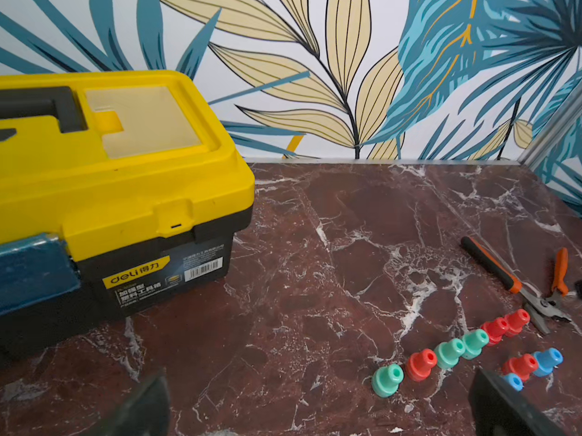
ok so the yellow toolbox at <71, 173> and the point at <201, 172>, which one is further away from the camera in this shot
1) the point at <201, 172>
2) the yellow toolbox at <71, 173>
1)
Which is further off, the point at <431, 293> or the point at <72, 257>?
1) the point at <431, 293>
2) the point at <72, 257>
1)
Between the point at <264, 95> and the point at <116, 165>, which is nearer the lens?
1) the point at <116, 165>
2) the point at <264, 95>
1)
